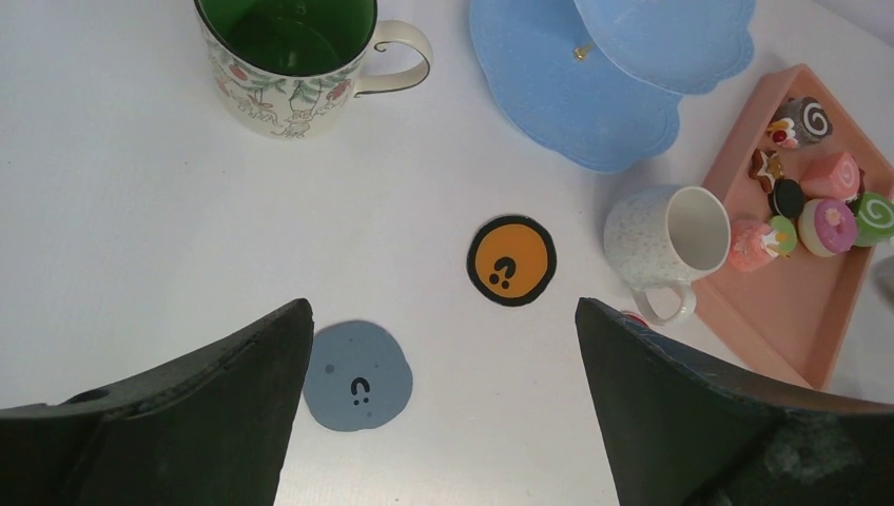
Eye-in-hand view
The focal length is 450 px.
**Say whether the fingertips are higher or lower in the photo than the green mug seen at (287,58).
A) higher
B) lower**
B

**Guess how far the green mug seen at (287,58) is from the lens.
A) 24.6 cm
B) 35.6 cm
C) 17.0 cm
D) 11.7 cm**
B

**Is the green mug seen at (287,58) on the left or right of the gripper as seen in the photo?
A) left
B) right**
A

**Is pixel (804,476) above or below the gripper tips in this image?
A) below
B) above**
A

